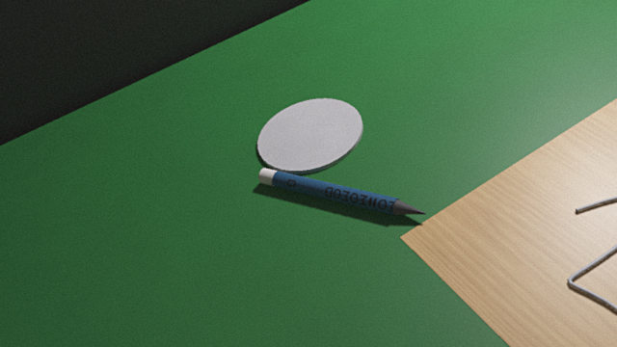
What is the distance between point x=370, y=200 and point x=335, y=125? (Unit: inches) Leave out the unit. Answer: 4.4
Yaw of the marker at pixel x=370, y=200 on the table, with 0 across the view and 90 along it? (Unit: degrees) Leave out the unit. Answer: 29
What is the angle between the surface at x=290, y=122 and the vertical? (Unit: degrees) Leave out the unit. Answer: 90
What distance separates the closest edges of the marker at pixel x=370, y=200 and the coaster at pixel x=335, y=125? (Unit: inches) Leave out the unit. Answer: 0.3
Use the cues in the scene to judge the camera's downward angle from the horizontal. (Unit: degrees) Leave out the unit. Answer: 42
